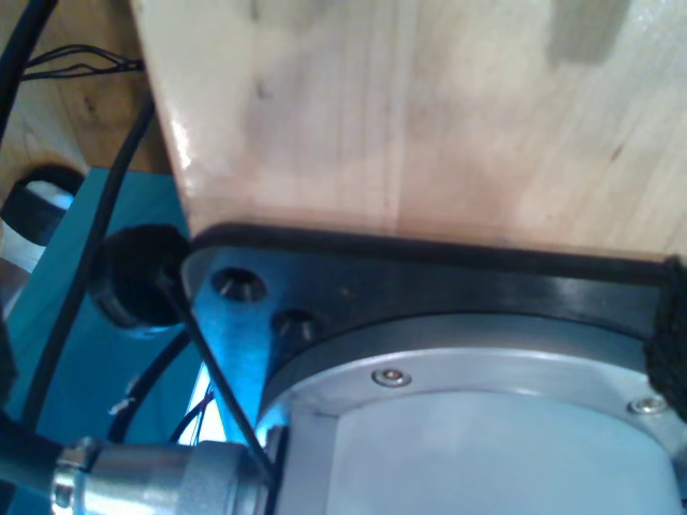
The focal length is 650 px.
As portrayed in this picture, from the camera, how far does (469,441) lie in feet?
0.42

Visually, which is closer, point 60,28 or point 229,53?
point 229,53

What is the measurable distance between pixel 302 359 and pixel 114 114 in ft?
2.78

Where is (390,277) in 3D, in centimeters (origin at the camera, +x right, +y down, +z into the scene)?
(1.0, 0.3, 13.3)

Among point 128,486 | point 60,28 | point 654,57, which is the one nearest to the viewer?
point 654,57

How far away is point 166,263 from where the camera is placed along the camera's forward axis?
0.490ft

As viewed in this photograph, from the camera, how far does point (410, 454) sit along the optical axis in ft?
0.43

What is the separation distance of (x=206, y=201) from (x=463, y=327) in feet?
0.19

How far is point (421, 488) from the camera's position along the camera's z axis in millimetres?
125

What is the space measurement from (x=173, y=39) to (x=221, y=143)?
0.02 meters

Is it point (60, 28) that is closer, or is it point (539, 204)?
point (539, 204)

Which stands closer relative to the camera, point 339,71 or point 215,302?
point 339,71

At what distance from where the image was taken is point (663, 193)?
0.385 ft

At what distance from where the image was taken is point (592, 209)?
0.12 meters

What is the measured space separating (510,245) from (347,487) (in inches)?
2.34

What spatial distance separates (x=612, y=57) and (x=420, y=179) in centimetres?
3.7

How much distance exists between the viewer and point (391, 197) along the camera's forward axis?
0.12m

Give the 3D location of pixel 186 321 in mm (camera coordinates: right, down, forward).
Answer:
(-35, 13, 147)

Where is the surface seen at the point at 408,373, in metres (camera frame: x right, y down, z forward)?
(0.014, 0.024, 0.138)

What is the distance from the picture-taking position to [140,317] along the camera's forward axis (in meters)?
0.14

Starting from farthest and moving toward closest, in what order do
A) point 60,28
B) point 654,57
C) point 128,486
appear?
point 60,28 > point 128,486 > point 654,57

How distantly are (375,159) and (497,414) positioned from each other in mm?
57

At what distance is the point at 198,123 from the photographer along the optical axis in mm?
116
